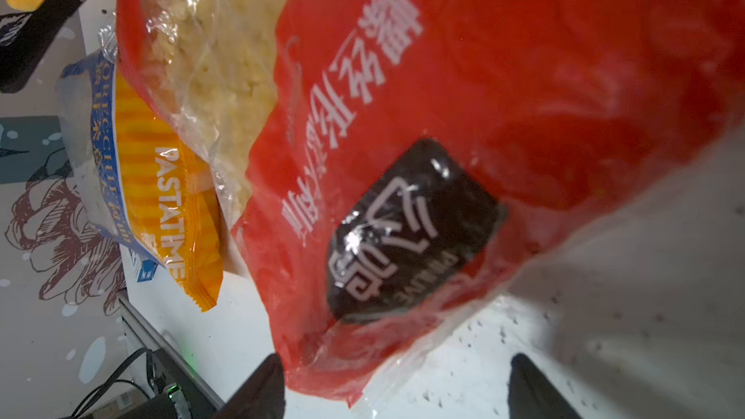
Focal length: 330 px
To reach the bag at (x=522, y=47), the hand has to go right.
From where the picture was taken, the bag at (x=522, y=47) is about 5.7 centimetres away.
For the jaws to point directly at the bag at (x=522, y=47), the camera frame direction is up.
